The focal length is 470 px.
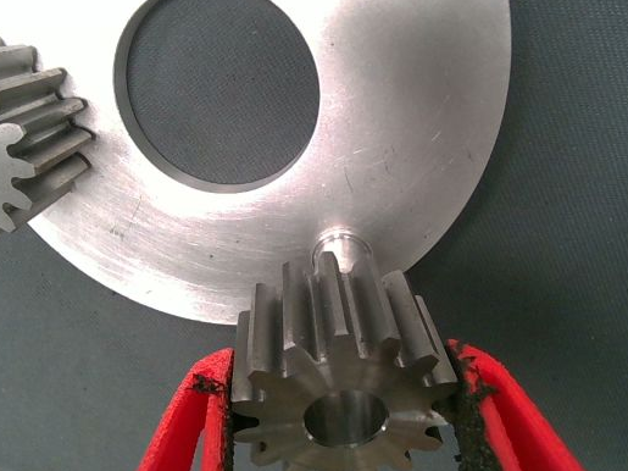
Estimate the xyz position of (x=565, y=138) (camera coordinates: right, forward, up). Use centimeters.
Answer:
(6.5, 12.2, 2.5)

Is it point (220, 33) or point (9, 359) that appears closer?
point (220, 33)

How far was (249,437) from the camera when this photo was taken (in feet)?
0.283

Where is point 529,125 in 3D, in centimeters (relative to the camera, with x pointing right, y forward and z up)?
(5.5, 12.0, 2.8)

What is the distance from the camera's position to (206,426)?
0.075 m

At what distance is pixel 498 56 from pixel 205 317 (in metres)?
0.106

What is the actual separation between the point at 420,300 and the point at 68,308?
120mm

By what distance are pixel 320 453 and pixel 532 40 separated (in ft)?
0.340

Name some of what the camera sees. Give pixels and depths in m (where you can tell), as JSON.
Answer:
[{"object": "smaller gear", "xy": [338, 370], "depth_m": 0.079}, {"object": "round steel plate", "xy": [417, 109], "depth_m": 0.113}, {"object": "bare peg", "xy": [338, 243]}]

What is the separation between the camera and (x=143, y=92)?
119 mm

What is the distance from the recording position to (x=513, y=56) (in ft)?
0.370

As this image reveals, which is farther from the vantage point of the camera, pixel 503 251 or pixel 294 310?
pixel 503 251

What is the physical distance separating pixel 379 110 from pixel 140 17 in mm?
61

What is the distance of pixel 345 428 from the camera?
0.090m

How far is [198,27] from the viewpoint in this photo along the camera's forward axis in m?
0.112

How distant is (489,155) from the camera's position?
0.117 meters

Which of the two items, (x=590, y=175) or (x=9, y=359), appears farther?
(x=9, y=359)

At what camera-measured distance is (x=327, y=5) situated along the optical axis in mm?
103
